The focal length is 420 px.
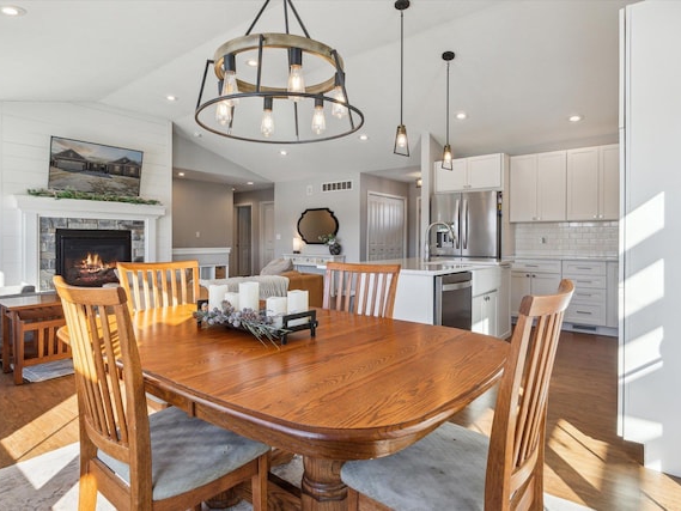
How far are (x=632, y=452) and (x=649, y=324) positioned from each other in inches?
27.8

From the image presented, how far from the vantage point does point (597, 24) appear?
3644 mm

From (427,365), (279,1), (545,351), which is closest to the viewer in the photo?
(545,351)

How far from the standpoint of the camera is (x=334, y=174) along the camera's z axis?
841 cm

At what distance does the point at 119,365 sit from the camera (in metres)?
1.18

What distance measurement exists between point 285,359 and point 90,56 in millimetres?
4264

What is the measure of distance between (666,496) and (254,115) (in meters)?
6.21

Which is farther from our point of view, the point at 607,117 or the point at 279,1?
the point at 607,117

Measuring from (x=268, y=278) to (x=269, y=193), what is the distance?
6.54 metres

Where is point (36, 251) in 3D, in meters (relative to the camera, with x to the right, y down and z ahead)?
(-3.97, -0.05, 5.40)

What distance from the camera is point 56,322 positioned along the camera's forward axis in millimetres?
3364

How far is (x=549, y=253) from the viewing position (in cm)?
582

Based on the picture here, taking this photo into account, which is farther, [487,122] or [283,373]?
[487,122]

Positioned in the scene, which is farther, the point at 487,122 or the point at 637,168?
the point at 487,122

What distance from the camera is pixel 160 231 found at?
680 centimetres

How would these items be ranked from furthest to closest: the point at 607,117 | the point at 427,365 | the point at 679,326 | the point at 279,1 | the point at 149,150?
the point at 149,150 → the point at 607,117 → the point at 279,1 → the point at 679,326 → the point at 427,365

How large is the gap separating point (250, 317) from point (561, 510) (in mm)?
1510

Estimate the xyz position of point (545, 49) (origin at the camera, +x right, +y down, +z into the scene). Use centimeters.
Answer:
(194, -195, 406)

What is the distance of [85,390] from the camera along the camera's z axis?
1.25 meters

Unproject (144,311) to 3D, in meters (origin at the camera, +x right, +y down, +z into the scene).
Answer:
(-0.97, 0.28, 2.07)

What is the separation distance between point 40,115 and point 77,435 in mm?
4944

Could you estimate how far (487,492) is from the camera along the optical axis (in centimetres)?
98

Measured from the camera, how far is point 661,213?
209cm
